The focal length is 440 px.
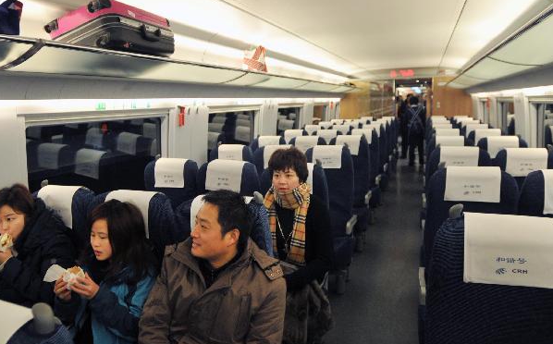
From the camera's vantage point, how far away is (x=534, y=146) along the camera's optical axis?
7665mm

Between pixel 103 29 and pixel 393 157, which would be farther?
pixel 393 157

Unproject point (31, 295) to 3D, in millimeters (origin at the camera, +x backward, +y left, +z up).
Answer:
(-2310, 1372, -693)

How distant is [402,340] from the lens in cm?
356

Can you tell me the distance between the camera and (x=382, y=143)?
8.61 metres

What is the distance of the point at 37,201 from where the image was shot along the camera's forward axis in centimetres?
277

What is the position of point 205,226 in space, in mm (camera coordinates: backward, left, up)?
(-2023, 336, -256)

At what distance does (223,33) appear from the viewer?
17.9 feet

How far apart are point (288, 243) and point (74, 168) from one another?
3.25 meters

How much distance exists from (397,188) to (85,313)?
8.50m

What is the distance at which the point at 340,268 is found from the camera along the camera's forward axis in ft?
13.9

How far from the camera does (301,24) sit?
5.63 m

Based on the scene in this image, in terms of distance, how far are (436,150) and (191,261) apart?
3.61 meters

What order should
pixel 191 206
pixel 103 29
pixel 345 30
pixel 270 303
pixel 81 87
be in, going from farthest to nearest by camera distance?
pixel 345 30 → pixel 81 87 → pixel 103 29 → pixel 191 206 → pixel 270 303

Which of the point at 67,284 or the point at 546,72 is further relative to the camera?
the point at 546,72

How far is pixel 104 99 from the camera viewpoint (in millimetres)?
4442

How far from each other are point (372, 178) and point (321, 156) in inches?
94.2

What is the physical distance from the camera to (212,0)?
4023 millimetres

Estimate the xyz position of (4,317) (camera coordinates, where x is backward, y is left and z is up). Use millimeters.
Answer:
(-961, 640, -343)

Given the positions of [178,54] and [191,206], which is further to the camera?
[178,54]

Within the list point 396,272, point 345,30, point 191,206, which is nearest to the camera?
point 191,206

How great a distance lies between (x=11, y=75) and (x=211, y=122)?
256 inches

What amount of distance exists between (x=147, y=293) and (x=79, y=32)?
2.05m
